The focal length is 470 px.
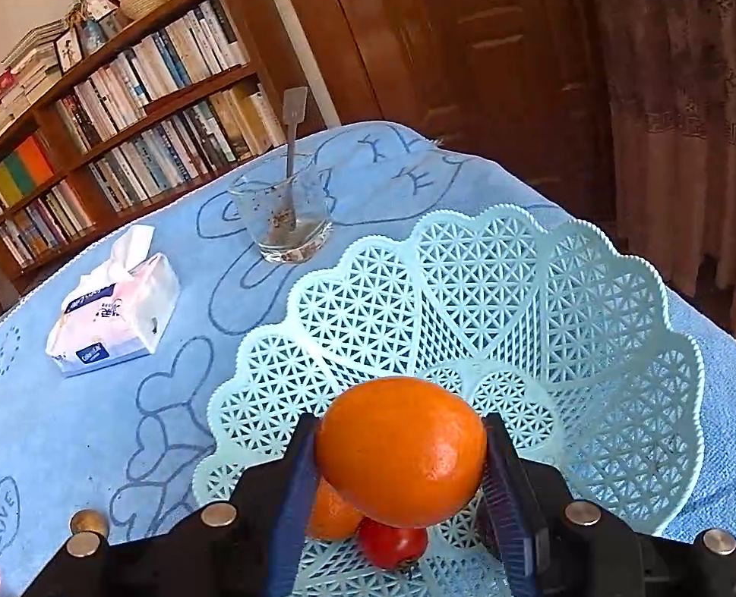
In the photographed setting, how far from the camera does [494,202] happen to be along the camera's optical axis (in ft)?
1.041

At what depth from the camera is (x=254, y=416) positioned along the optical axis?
23.1 centimetres

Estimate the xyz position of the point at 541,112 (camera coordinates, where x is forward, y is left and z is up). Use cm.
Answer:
(122.7, -49.9, 55.0)

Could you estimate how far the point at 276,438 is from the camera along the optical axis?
0.763 feet

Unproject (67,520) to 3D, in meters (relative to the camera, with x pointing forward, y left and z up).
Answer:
(0.256, 0.219, -0.156)

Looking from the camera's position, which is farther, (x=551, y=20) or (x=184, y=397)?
(x=551, y=20)

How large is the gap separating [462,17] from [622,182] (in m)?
0.625

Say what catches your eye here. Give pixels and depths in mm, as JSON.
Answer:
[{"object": "mint lattice basket", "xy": [592, 344], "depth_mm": 192}, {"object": "red tomato", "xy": [393, 545], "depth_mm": 166}, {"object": "orange fruit", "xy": [402, 450], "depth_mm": 99}]

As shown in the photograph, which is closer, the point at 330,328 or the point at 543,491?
the point at 543,491

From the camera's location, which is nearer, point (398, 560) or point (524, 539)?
point (524, 539)

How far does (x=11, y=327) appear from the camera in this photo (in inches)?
19.67

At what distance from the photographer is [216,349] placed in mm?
334

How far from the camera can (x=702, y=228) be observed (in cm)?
86.6

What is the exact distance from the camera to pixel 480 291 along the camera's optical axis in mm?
240

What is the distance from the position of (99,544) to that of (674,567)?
103 millimetres

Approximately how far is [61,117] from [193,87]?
55.9cm

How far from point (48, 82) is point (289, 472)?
1569 mm

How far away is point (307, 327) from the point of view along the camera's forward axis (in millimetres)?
256
